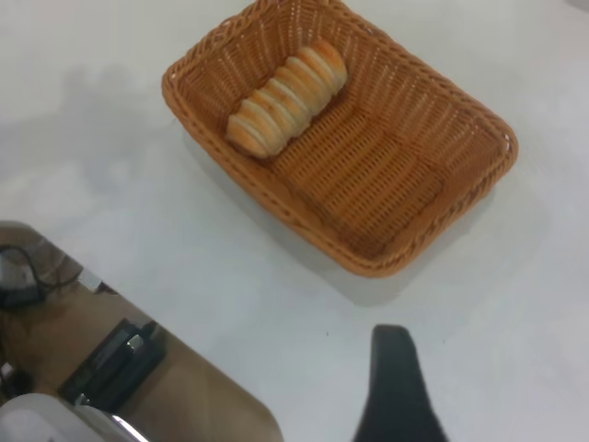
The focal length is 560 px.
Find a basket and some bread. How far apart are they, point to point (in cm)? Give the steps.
Basket: pixel (401, 154), depth ≈ 57.6 cm
Bread: pixel (279, 110), depth ≈ 55.9 cm
Difference in the image plane ≈ 13.2 cm
Depth difference = 57.6 - 55.9 = 1.7 cm
Straight-line distance = √(difference in the image plane² + depth difference²) = √(13.2² + 1.7²) = 13.3 cm
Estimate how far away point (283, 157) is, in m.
0.580
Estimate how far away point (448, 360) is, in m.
0.510
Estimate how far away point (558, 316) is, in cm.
52.1
